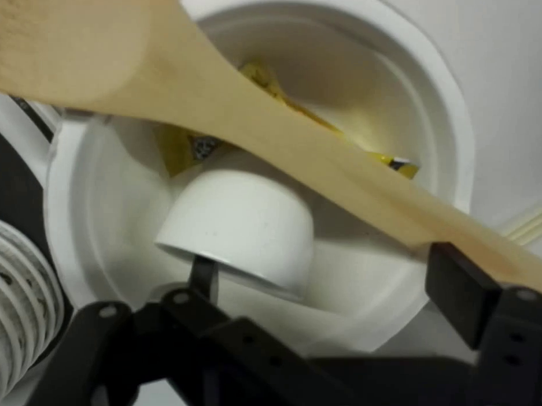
**Question:** is pixel (541, 252) behind pixel (358, 187) depth-wise
Answer yes or no.
**Answer:** yes

**Question:** what is distance of the pale wooden cooking stick seen at (288, 135) to the camera
Report lengths in millimetres. A rough figure will do.
**Answer:** about 129 millimetres

**Question:** depth check: pixel (533, 79) vs pixel (409, 133), which is farther
**Answer:** pixel (533, 79)

**Question:** Quick sanity check: pixel (401, 159) more than 200 millimetres out from the camera? Answer yes or no.
**Answer:** no

**Question:** In terms of depth, which comes first from the camera: pixel (275, 380) or pixel (41, 120)?
**Answer:** pixel (275, 380)

**Question:** How far from pixel (41, 120) is the pale wooden cooking stick seen at (288, 135)? Report lengths in millimetres. A rough figure will do.
**Answer:** about 98 millimetres

